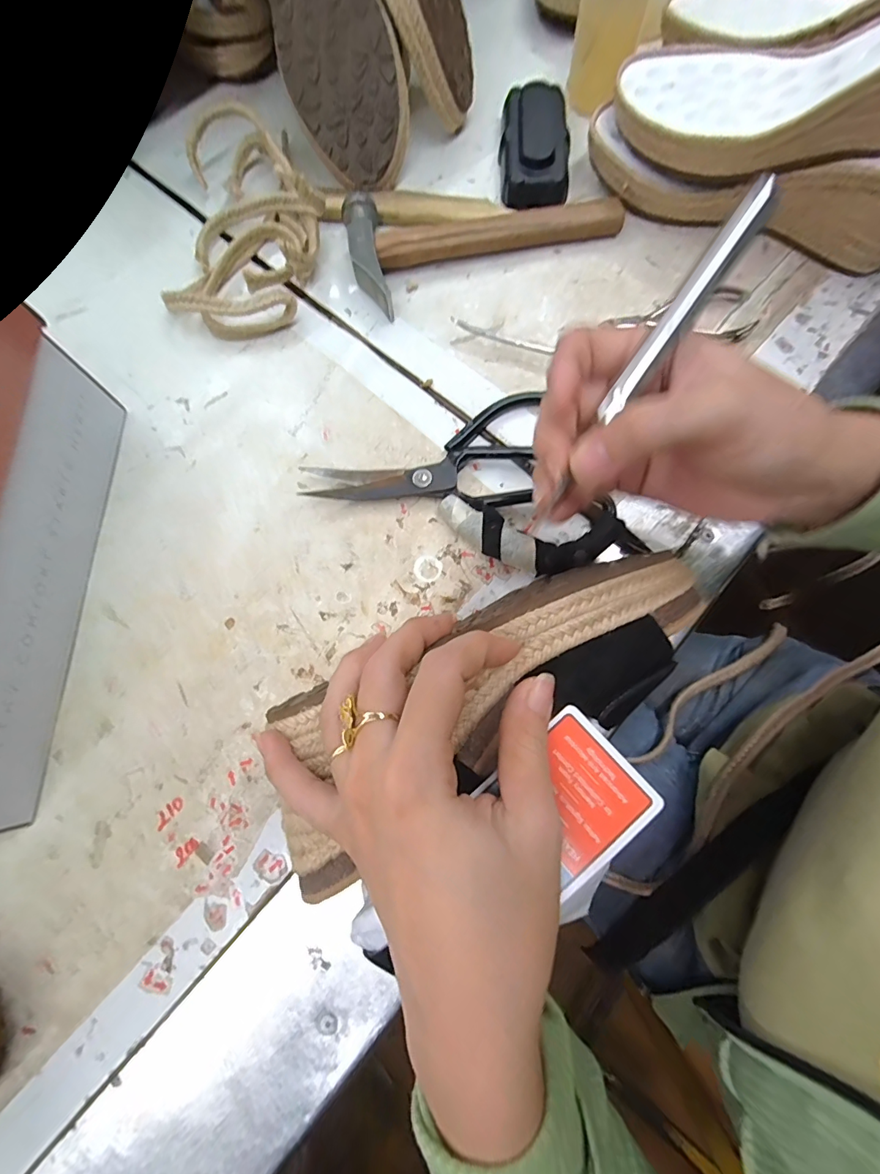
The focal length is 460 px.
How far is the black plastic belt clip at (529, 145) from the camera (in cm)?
35.2
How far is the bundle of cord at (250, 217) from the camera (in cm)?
34.1
